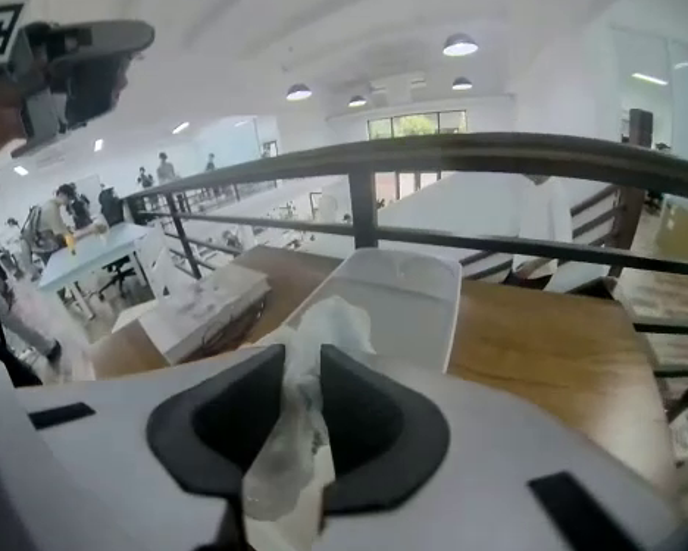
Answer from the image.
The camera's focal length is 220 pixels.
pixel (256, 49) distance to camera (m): 3.04
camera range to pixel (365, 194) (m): 0.57
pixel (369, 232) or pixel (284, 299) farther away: pixel (369, 232)
